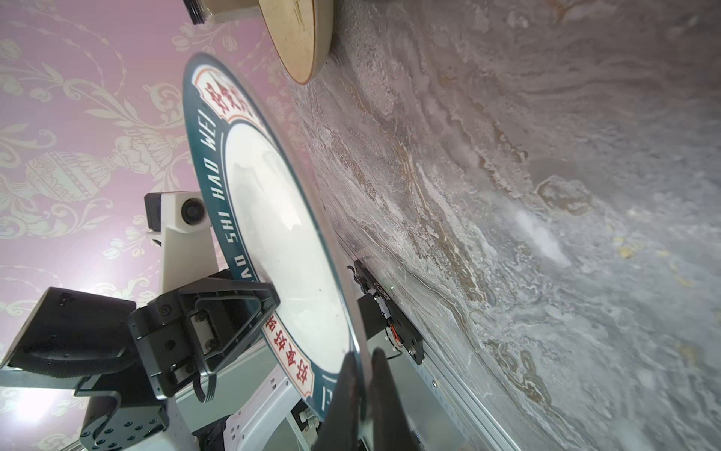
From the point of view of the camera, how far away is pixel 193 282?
0.651 ft

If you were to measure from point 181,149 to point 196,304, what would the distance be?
1.346ft

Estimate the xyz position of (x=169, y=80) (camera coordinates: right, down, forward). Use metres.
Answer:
(-0.333, -0.224, 0.435)

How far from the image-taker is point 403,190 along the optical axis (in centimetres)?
24.0

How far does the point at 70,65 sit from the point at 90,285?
37.5 centimetres

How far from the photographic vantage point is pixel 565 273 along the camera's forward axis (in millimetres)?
129

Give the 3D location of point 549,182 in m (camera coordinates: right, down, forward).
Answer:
(0.087, -0.016, 0.118)

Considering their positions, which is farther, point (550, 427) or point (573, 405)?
point (550, 427)

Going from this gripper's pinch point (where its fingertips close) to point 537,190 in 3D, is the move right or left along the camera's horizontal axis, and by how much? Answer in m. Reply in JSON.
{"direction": "right", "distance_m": 0.087}

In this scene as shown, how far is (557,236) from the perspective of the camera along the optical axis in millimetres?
125

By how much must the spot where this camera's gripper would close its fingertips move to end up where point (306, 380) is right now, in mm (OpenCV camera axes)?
(-35, 47, 69)

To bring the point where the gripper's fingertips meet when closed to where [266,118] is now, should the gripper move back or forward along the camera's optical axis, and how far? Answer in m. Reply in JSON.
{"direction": "back", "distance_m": 0.021}

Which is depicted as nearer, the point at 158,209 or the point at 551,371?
the point at 551,371

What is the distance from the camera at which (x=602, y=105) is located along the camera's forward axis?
0.091 metres

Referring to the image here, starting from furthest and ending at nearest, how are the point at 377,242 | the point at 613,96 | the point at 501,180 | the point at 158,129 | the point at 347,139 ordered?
1. the point at 158,129
2. the point at 377,242
3. the point at 347,139
4. the point at 501,180
5. the point at 613,96

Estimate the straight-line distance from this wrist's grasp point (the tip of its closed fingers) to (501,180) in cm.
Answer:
11.5

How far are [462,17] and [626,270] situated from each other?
129 mm

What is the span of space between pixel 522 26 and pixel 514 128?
3.9 centimetres

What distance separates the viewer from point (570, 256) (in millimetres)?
123

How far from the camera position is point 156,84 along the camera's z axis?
0.430 m

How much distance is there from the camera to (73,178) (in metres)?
0.427

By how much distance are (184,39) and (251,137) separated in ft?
1.529

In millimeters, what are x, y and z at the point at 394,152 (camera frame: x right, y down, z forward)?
(28, -56, 227)

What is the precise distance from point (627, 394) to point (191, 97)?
26.0 cm

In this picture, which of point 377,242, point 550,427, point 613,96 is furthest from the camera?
point 377,242

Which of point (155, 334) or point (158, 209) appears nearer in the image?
point (155, 334)

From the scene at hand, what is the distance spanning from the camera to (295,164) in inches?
2.81
